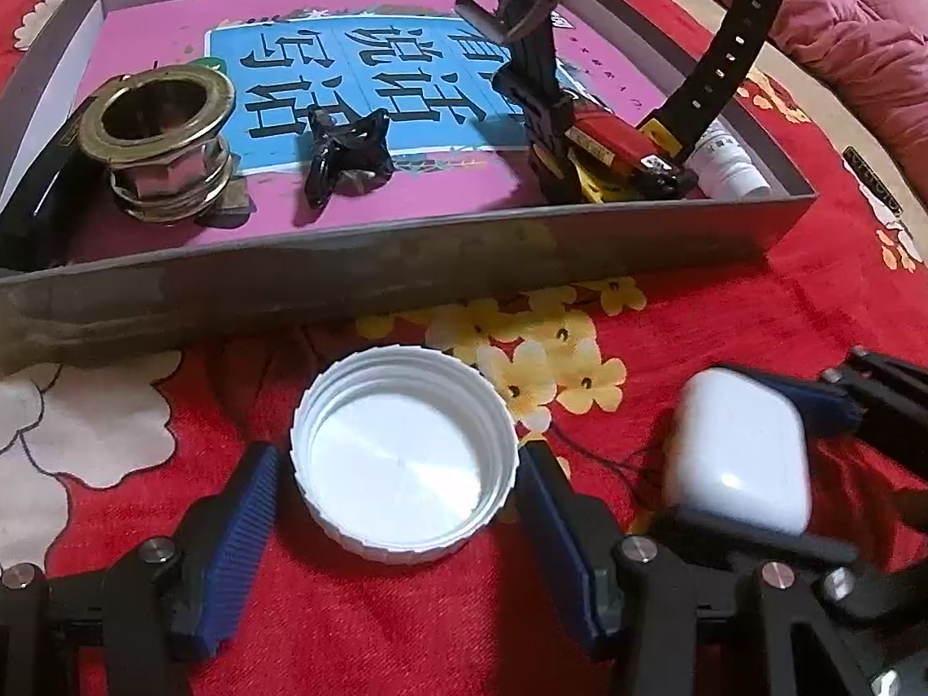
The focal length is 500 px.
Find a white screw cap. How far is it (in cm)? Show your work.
Location: (403, 470)
Endpoints: (331, 366), (472, 536)
Size in the image = √((472 - 331)² + (536 - 366)²) = 221 px
True size ≈ 4.9 cm
Distance = focal length · true size / size in the image = 500 · 4.9 / 221 = 11.1 cm
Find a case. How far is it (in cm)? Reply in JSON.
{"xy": [742, 452], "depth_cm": 9.9}
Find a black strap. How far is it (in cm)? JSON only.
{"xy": [721, 80], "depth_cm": 13.1}
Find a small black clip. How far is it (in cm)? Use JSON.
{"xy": [346, 153], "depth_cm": 13.8}
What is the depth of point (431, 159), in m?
0.161
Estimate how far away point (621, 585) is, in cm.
6.8
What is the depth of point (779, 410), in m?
0.110
